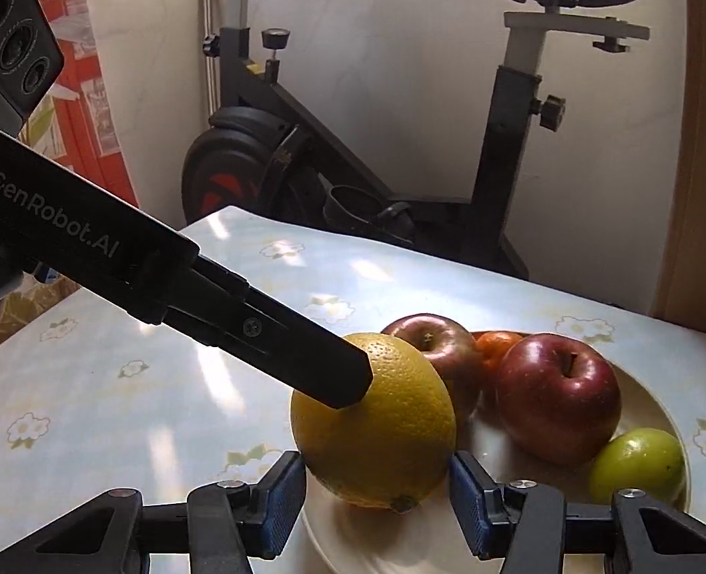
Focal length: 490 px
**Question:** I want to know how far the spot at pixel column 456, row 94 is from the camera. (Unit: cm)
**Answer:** Roughly 101.4 cm.

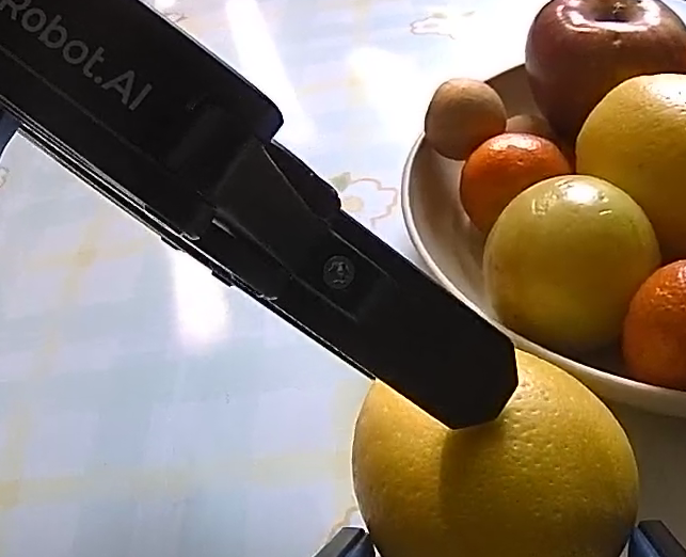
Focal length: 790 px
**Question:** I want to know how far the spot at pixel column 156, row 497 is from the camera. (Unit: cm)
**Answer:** Roughly 21.3 cm.

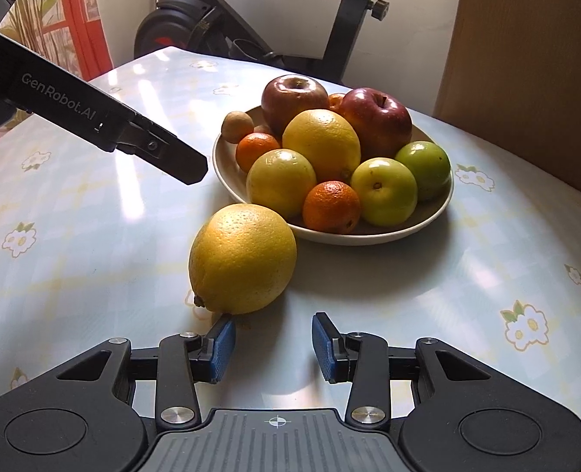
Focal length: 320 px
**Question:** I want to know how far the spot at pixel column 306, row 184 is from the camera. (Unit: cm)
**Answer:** Roughly 20.7 cm.

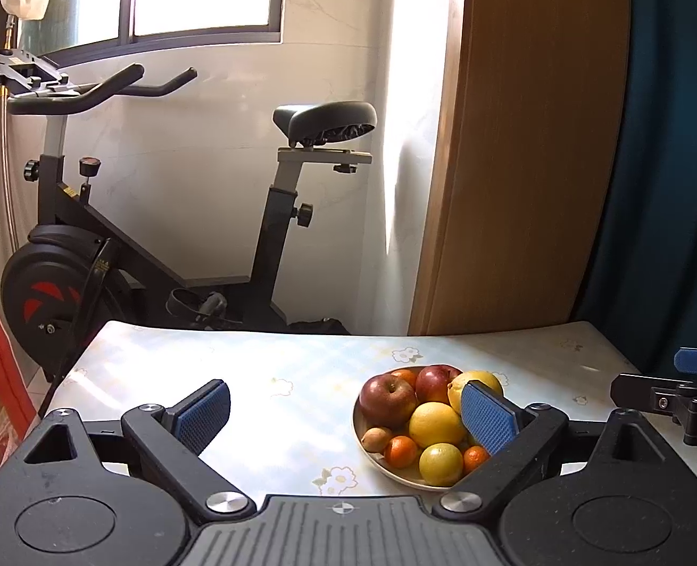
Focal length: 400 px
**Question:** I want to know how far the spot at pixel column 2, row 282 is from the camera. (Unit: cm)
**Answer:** Roughly 80.7 cm.

